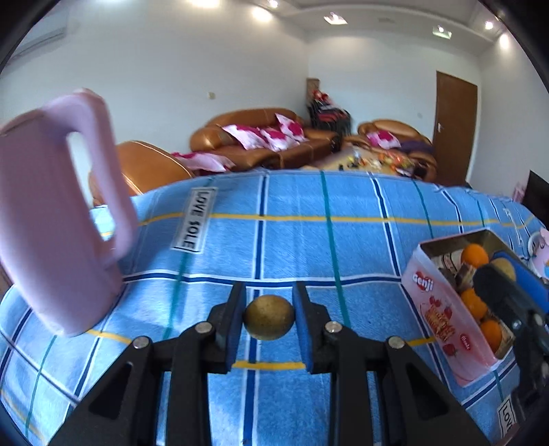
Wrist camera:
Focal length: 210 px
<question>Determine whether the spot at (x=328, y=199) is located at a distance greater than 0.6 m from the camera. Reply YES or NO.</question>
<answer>NO</answer>
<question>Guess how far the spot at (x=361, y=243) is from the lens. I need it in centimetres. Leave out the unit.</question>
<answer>22.2</answer>
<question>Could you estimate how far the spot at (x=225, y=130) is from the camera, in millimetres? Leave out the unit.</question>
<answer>2040</answer>
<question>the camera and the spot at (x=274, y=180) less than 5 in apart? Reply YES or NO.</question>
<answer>NO</answer>
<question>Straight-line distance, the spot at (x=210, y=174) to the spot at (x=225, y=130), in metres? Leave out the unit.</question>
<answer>1.124</answer>
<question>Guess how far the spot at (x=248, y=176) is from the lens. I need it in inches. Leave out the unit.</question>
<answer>11.1</answer>
